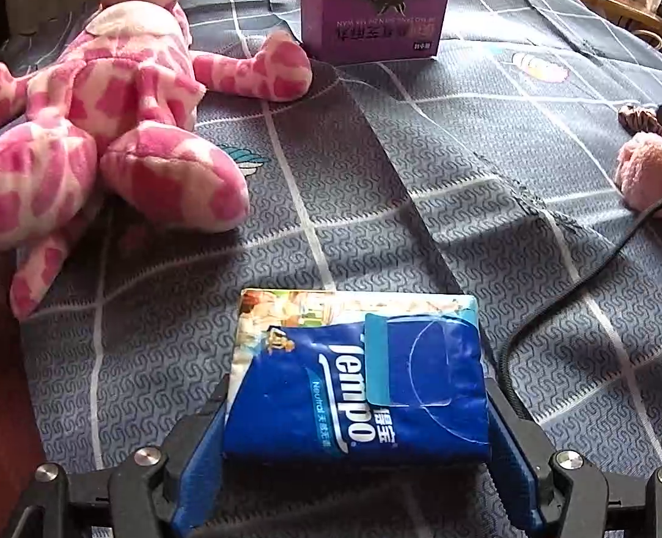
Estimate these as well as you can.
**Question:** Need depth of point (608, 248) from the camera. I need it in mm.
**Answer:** 144mm

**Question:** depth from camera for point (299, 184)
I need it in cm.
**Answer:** 17.7cm

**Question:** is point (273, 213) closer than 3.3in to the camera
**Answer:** no

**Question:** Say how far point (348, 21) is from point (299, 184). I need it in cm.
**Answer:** 14.6cm

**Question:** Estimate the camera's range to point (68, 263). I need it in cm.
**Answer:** 16.1cm

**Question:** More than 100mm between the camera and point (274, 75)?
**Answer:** yes

